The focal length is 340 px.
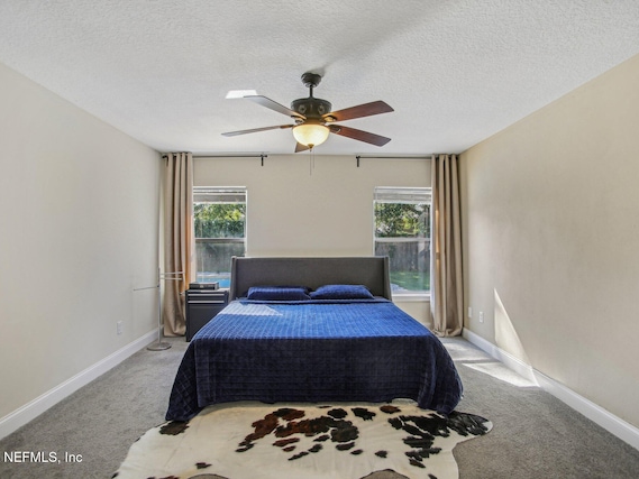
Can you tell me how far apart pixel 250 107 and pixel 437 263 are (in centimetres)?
308

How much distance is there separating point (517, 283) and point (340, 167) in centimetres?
256

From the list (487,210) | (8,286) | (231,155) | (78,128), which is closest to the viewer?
(8,286)

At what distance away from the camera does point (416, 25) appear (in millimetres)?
1839

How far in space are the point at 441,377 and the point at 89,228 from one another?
3285 mm

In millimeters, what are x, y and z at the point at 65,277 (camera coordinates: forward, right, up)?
(2810, -2109, -318)

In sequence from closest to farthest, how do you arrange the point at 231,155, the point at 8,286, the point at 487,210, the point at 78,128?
the point at 8,286
the point at 78,128
the point at 487,210
the point at 231,155

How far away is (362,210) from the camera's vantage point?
471 centimetres

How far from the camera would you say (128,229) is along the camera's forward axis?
379 cm

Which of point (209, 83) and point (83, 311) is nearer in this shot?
point (209, 83)

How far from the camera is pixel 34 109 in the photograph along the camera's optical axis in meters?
2.50

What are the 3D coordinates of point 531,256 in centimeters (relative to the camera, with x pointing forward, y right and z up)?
(316, 197, -16)

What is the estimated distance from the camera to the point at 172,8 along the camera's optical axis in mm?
1695

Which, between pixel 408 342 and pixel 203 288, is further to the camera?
pixel 203 288

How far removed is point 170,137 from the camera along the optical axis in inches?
151

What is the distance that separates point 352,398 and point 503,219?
2455mm

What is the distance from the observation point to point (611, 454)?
2.04 m

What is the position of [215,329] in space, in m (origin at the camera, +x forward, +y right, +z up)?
(2.71, -0.83, -0.72)

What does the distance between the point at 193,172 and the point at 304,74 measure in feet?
9.33

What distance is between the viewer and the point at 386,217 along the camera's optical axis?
484cm

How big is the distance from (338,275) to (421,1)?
3254 millimetres

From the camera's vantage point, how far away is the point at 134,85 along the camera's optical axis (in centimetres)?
254

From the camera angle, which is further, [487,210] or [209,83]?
[487,210]
